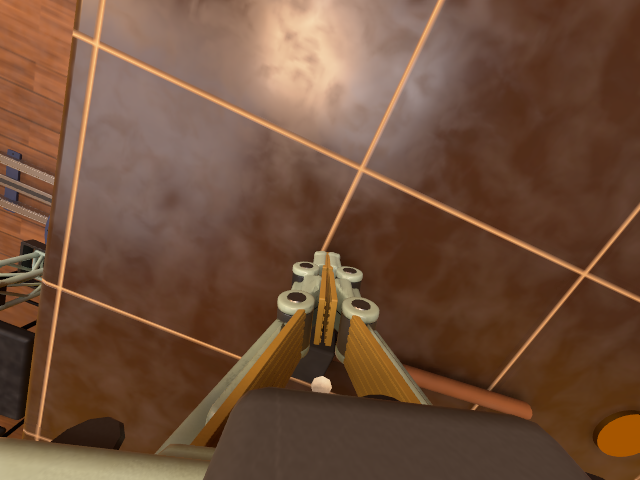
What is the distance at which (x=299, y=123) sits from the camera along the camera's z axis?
200 millimetres

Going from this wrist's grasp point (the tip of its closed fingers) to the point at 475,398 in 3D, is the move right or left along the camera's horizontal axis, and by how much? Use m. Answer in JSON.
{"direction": "right", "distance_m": 0.167}

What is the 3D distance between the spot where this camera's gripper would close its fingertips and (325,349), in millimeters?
75

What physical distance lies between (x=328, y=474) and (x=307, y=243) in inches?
8.38

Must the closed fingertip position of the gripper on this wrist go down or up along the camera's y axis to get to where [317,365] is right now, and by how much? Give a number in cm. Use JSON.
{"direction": "down", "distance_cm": 9.2}

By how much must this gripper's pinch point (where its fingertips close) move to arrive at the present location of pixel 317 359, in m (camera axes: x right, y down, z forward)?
(-0.008, 0.084, 0.016)

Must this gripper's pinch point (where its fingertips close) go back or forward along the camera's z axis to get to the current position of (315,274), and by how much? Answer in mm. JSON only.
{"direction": "back", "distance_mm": 34}

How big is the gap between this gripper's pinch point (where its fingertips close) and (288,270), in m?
0.051

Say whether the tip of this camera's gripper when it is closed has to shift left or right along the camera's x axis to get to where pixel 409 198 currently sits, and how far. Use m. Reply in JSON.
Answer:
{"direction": "right", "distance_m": 0.080}

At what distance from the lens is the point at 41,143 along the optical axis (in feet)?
3.624

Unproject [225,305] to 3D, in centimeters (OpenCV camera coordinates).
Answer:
(-10.5, 7.3, 24.9)

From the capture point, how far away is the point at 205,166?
213 mm

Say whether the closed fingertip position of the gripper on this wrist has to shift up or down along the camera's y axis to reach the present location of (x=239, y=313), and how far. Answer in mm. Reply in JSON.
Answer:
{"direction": "down", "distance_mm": 50}

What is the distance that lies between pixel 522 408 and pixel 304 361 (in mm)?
254

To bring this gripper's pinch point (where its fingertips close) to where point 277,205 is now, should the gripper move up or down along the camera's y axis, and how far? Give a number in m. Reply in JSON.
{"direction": "up", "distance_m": 0.066}

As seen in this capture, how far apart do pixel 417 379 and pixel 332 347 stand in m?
0.107

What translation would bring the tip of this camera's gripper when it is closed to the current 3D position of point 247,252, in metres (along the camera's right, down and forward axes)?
(-0.080, -0.019, 0.030)

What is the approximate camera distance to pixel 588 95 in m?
0.187

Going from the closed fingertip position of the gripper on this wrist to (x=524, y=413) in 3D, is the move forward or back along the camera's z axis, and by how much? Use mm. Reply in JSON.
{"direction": "forward", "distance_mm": 48}

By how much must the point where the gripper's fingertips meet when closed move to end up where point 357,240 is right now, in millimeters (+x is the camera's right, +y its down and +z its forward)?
(33, -32, 23)
